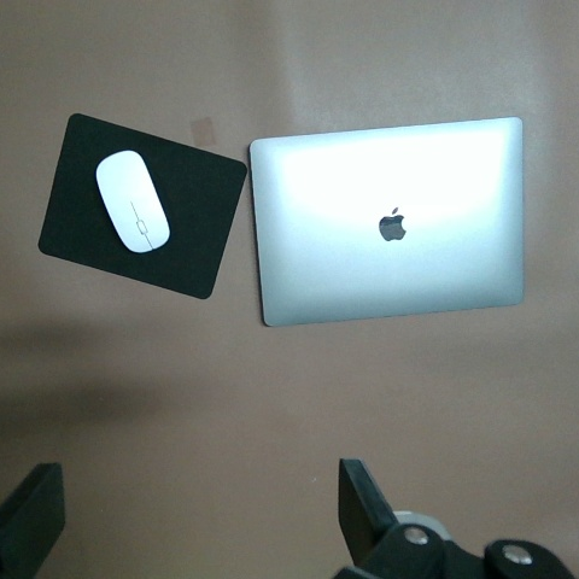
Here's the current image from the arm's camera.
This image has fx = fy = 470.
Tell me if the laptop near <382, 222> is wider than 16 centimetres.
yes
